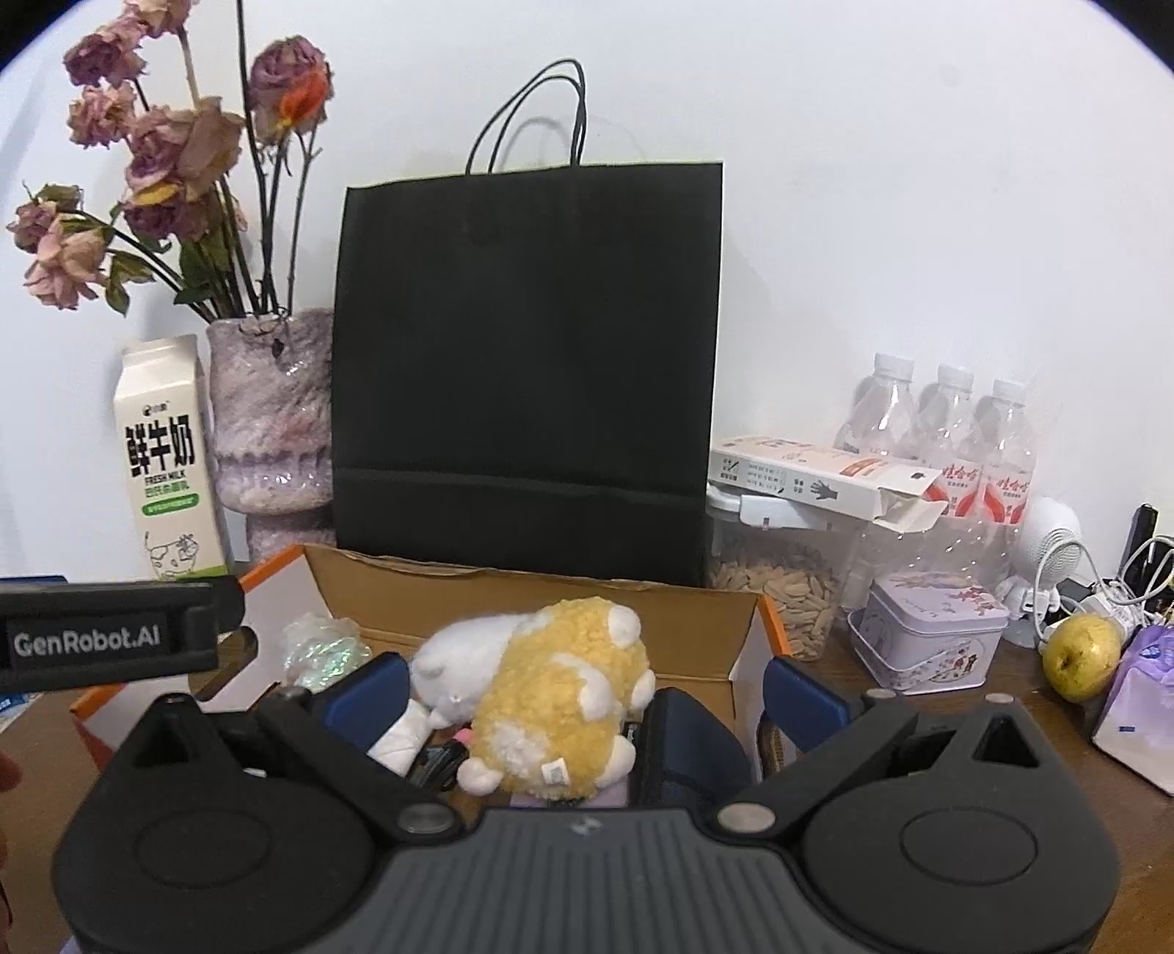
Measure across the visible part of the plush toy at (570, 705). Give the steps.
True span ~ 5.1 cm
Opposite edges: (490, 683), (622, 720)
Span in the image = sqrt((622 - 490)**2 + (720 - 683)**2) = 137 px
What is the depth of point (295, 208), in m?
0.39
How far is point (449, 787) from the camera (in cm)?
24.7
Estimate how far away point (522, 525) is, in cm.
34.9
